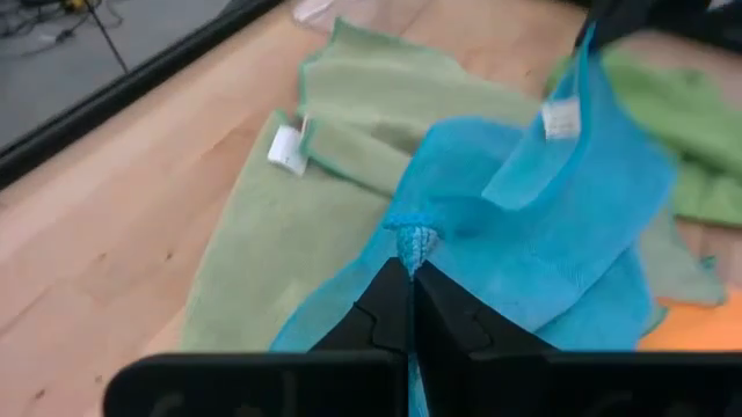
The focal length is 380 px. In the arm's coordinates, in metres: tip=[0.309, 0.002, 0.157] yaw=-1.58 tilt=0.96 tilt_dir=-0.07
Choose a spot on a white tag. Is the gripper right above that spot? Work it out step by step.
White tag: pixel (284, 155)
Spot straight below the gripper: (370, 384)
Gap right in the image: about -0.078 m
Gap up in the image: about 0.179 m
Image right, in the arm's axes = (cos(yaw), sin(yaw)) = (cos(-1.58), sin(-1.58)) = (-0.009, -1.000)
Image up, in the arm's axes = (-sin(yaw), cos(yaw)) = (1.000, -0.009)
Move = gap right * image right + gap up * image up = -0.078 * (-0.009, -1.000) + 0.179 * (1.000, -0.009) = (0.180, 0.076) m
New position = tip + move = (0.309, 0.002) + (0.180, 0.076) = (0.489, 0.078) m
Length of the move = sqrt(0.180^2 + 0.076^2) = 0.195 m
Lined up (within 0.02 m)? 0.195 >= 0.02, so no
